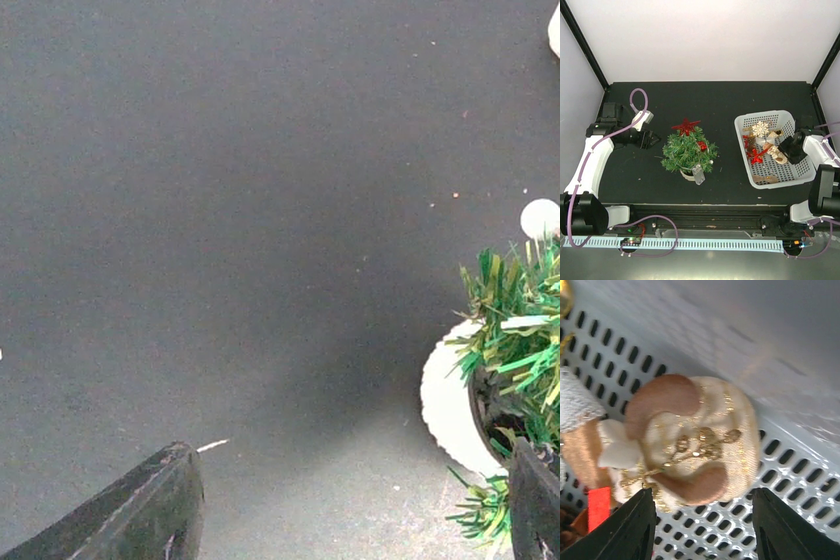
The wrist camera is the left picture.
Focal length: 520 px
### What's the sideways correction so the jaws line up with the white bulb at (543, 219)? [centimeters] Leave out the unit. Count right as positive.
6.9

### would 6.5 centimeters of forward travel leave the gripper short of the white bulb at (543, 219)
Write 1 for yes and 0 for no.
1

